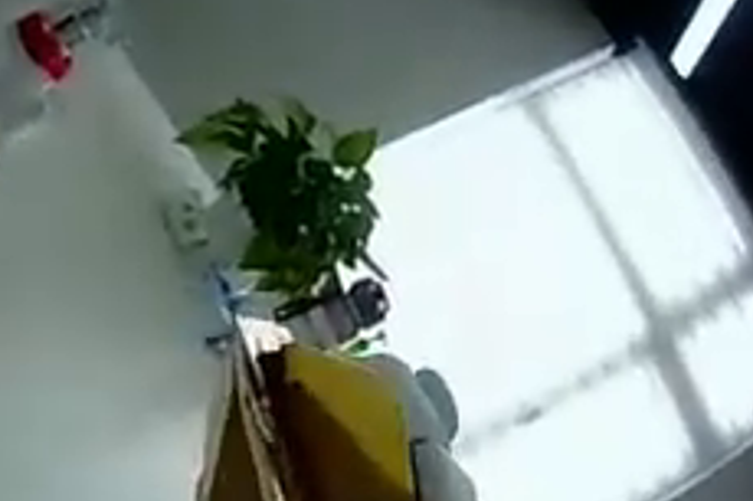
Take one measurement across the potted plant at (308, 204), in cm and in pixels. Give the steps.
Real size ≈ 30.2 cm
Edge pixels: (267, 112), (338, 271)
Size in pixels = √((338 − 267)² + (271 − 112)²) = 174 px
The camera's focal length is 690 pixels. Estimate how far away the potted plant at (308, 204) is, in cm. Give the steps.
Distance = focal length × real size ÷ size in pixels = 690 × 30.2 ÷ 174 = 119.8 cm
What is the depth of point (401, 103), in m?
2.783
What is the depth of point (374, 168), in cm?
275.4
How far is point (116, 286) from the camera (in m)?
0.695
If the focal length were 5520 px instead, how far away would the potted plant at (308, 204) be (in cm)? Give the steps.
Distance = focal length × real size ÷ size in pixels = 5520 × 30.2 ÷ 174 = 958.1 cm
